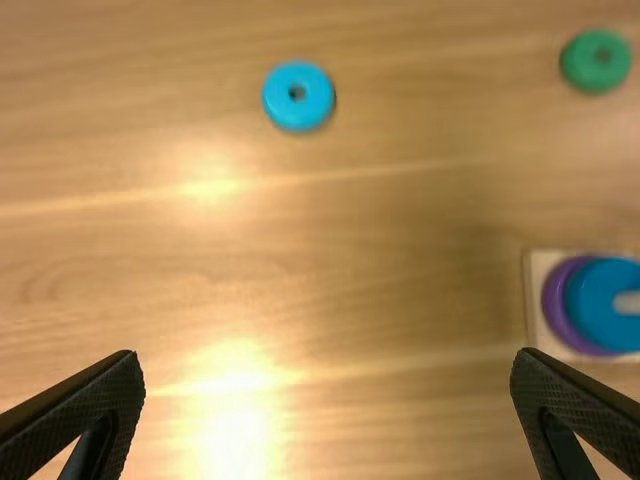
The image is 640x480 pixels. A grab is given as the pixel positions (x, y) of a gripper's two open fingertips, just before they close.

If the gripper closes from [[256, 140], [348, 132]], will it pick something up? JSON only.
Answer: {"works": false, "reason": "slips"}

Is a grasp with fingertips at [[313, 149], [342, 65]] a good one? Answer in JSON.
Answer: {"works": false, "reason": "slips"}

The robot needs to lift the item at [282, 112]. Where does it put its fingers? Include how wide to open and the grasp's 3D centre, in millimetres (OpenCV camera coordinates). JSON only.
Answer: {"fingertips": [[253, 106], [344, 98]], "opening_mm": 81, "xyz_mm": [-21, -121, 348]}

